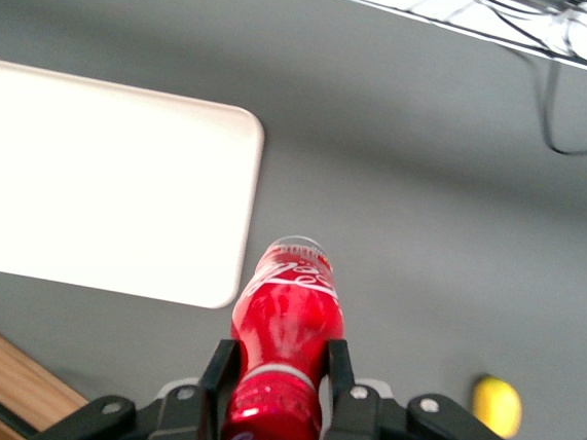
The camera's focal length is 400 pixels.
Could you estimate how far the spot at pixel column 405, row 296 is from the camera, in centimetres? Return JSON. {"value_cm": 54.5}
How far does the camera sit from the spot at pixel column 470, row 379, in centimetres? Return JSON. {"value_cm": 56.1}
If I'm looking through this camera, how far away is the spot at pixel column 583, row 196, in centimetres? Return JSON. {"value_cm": 53.9}
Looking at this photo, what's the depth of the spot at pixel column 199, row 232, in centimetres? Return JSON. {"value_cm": 52.9}
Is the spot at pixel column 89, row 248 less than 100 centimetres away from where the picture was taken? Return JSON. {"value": true}
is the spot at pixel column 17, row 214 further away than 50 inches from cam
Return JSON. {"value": false}
